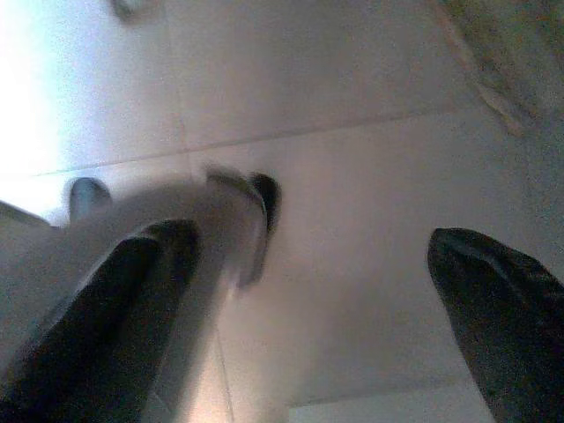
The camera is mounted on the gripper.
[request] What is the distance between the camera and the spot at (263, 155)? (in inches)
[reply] ~22.8 inches.
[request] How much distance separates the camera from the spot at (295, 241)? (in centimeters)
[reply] ~59.7 centimeters.
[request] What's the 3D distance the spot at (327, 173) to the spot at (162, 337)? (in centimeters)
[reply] ~51.8 centimeters.
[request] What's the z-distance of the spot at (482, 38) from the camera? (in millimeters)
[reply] ~559 millimeters.
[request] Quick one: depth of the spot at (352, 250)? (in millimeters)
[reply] ~598 millimeters.
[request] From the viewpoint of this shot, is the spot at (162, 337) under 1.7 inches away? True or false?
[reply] False.
